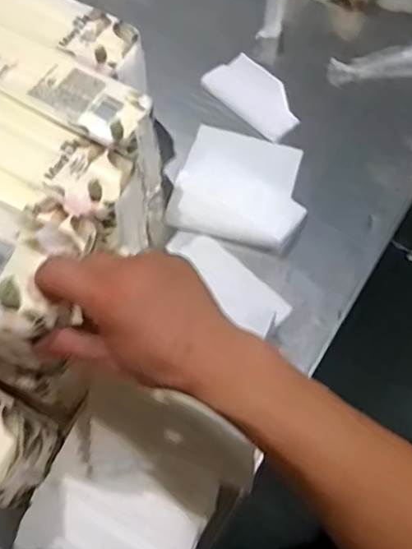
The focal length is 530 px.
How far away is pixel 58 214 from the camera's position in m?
0.548

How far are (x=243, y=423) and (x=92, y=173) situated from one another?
33.9cm

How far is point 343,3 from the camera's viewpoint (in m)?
0.905

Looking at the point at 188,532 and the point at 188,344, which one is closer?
the point at 188,344

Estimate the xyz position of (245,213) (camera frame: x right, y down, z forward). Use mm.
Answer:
(53, -84, 717)

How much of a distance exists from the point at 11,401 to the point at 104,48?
0.433 metres

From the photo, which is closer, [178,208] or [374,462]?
[374,462]

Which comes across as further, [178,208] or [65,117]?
[178,208]

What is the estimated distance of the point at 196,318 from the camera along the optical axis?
346 mm

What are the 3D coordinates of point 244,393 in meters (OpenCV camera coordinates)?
(0.024, 0.072, 0.340)

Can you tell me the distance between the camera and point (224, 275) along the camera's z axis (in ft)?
2.243

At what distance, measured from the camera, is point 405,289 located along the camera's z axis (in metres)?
1.681

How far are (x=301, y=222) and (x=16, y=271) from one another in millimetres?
440

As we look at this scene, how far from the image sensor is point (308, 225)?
71.6 cm

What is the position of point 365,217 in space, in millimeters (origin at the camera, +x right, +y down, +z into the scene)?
(216, -79, 724)

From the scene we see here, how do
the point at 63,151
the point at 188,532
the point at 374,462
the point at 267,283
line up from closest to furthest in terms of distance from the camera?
the point at 374,462
the point at 188,532
the point at 63,151
the point at 267,283

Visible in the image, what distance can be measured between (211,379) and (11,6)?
0.675 meters

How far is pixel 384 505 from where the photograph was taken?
321 millimetres

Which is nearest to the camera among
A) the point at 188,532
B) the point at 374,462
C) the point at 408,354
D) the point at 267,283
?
the point at 374,462

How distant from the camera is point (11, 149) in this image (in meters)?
0.574

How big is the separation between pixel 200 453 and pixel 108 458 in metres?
0.086

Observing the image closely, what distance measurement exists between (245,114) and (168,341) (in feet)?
1.731

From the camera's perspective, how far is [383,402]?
1.619m
